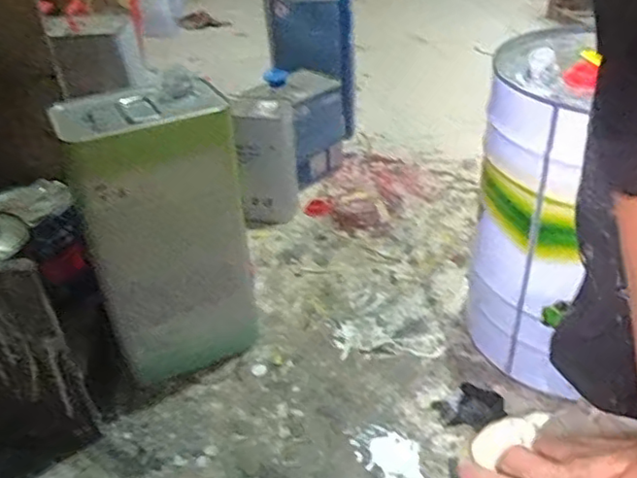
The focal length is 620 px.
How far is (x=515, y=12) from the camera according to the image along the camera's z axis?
1.851 metres

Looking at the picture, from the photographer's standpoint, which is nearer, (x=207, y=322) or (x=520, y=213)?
(x=520, y=213)

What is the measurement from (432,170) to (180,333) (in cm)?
59.4

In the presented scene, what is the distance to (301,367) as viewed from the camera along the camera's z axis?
0.742 m

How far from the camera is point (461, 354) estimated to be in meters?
0.749

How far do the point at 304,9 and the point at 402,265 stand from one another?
49.1 cm

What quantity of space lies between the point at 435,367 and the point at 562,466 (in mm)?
339

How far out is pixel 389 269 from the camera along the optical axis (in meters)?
0.889

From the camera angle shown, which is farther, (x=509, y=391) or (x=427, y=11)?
(x=427, y=11)

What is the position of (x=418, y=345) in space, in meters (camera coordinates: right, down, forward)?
(0.124, 0.133, 0.767)

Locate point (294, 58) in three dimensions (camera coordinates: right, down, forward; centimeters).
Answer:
(-4.2, -31.5, 107.8)

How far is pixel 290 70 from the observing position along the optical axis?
1.080m

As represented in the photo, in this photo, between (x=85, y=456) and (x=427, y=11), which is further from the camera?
(x=427, y=11)

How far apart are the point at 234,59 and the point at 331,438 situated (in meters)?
1.381

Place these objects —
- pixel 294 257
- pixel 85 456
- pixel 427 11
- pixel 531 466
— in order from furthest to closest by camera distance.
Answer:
pixel 427 11 → pixel 294 257 → pixel 85 456 → pixel 531 466

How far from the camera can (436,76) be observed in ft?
5.813

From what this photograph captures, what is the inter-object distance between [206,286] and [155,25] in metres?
1.225

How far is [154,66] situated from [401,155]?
772 millimetres

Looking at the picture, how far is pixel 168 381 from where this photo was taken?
2.372 feet

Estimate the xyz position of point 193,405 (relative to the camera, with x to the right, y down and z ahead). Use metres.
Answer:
(-0.143, 0.191, 0.705)

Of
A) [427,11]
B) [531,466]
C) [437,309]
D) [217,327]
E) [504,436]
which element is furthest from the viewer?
[427,11]

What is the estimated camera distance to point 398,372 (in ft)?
2.396

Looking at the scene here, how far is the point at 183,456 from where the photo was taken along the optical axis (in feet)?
2.124
